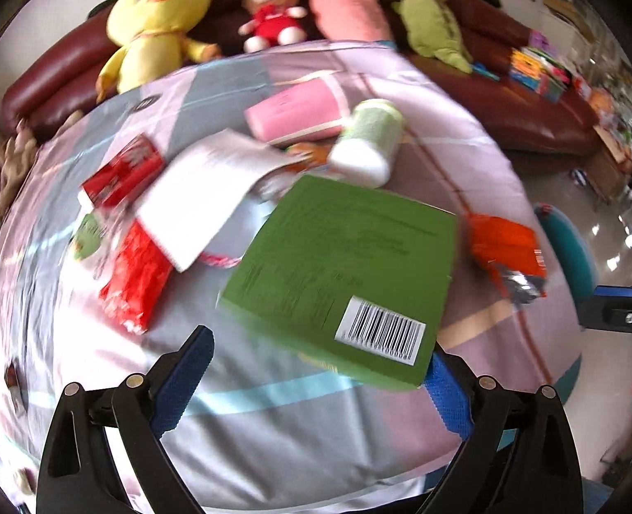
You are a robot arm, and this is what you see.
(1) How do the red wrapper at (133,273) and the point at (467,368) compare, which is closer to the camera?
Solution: point at (467,368)
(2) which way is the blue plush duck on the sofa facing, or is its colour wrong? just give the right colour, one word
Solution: Yellow
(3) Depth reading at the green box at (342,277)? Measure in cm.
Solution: 10.5
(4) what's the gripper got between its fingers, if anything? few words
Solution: a green box with a barcode
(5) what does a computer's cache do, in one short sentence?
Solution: It keeps frequently used data close at hand so it can be accessed faster.
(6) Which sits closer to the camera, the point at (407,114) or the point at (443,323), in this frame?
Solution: point at (443,323)
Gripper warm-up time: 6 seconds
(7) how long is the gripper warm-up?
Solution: The gripper warm-up takes 6 seconds.
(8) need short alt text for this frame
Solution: A robot gripper reaches over a cluttered cloth-covered table with packets and containers, with plush toys on a sofa behind.
